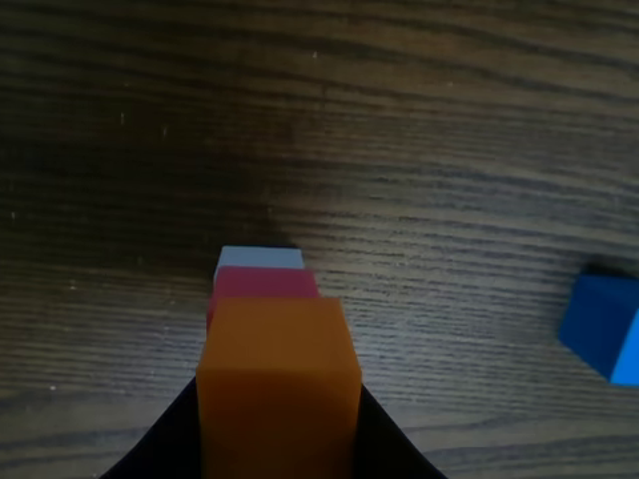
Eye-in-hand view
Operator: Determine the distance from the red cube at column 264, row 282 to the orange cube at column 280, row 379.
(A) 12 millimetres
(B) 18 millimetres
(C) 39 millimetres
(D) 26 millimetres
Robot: (C)
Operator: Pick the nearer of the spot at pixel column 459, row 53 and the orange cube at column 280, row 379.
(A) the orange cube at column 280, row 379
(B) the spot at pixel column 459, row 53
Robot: (A)
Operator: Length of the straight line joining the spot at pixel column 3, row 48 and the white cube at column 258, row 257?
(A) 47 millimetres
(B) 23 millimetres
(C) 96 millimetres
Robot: (C)
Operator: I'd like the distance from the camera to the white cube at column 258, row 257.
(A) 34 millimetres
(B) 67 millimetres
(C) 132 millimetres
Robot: (C)
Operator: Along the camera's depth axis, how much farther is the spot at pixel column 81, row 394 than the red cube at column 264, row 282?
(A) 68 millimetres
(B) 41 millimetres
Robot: (B)
